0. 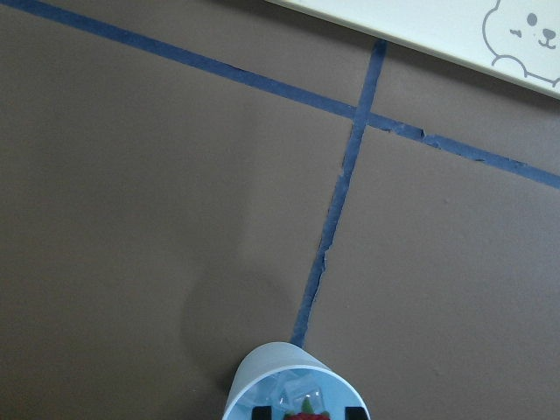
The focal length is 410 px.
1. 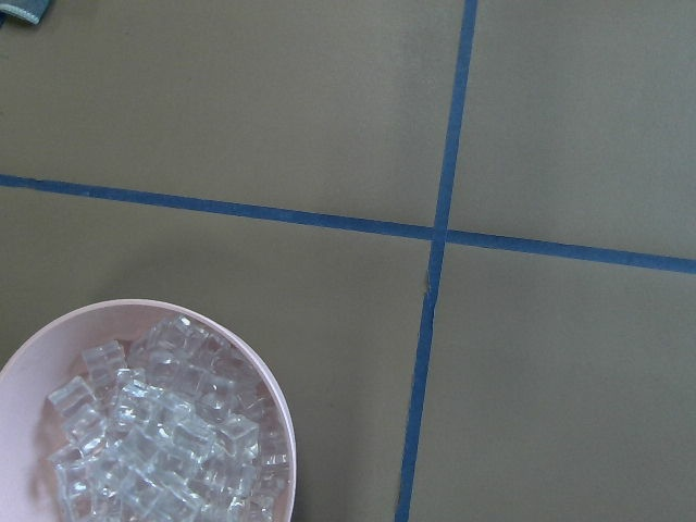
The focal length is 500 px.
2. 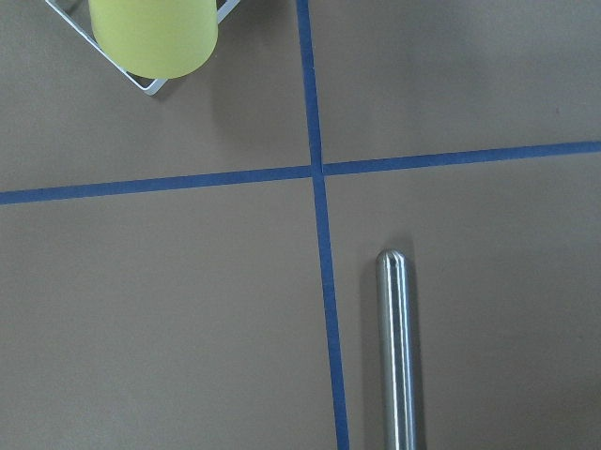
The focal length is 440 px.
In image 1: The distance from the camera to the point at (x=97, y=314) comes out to 32 centimetres.
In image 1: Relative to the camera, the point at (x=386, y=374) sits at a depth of 38 centimetres.
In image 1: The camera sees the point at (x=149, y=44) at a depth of 43 centimetres.
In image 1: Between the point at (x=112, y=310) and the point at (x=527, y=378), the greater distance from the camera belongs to the point at (x=527, y=378).
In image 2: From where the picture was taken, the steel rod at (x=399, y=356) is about 35 centimetres away.
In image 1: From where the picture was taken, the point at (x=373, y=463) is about 38 centimetres away.
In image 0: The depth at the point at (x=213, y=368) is 27 centimetres.
